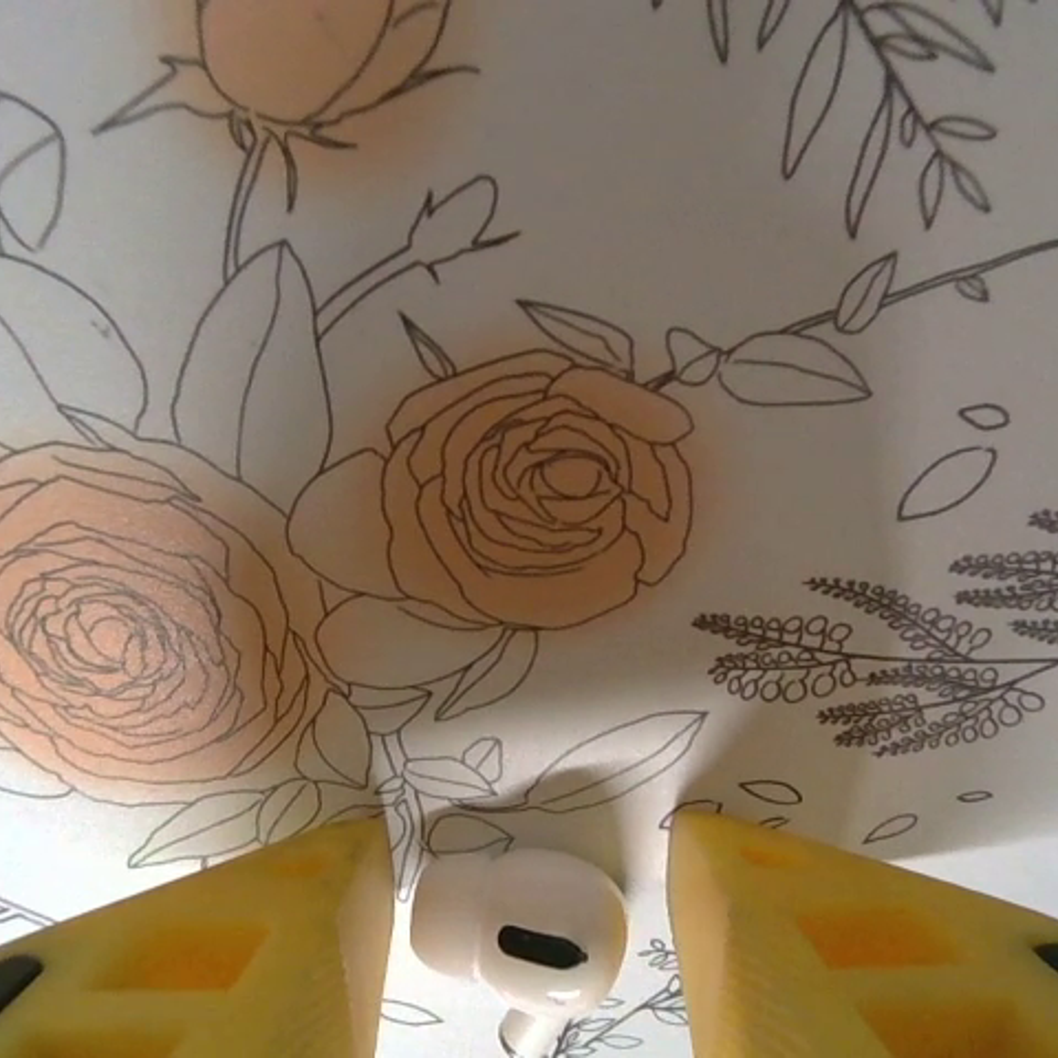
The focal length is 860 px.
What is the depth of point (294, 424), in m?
0.069
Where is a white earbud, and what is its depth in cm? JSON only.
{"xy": [516, 918], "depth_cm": 8.1}
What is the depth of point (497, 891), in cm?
8.4
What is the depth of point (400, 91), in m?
0.058
